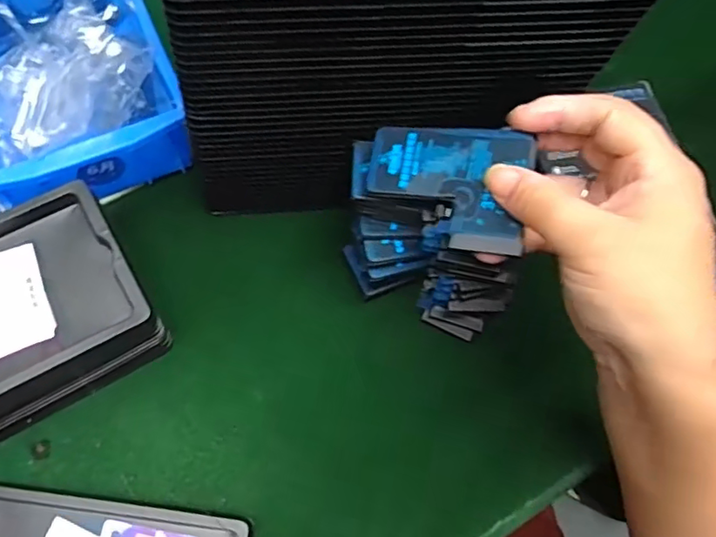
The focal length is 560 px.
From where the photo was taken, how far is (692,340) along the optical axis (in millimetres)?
234

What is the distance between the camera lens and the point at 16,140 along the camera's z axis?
1.107 ft

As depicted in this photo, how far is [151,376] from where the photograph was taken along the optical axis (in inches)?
12.57

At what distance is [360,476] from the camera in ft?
1.04

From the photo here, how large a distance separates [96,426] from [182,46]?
0.21m

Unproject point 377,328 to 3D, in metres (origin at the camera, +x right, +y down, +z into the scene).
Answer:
(0.008, 0.037, 0.347)

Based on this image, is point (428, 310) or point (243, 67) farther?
point (428, 310)

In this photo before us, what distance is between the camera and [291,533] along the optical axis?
0.30m

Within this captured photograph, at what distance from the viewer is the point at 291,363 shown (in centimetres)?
33.5

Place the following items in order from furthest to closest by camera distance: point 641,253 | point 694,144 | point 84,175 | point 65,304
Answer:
point 694,144, point 84,175, point 65,304, point 641,253

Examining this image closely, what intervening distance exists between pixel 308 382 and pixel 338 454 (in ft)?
0.14

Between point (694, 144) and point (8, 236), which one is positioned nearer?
point (8, 236)

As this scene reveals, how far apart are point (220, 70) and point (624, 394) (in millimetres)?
231

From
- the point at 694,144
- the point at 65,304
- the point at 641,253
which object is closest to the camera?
the point at 641,253

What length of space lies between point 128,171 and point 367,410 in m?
0.21

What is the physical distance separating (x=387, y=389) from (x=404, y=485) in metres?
0.05

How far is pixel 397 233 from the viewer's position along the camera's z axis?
315mm

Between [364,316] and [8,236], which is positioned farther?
[364,316]

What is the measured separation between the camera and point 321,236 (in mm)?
360

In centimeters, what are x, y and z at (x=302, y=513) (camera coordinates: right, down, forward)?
(-3.3, 13.5, 30.4)

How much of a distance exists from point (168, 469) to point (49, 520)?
0.07 m

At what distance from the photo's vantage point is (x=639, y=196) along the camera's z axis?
0.790 ft

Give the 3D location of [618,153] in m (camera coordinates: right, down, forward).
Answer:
(0.105, -0.048, 0.253)
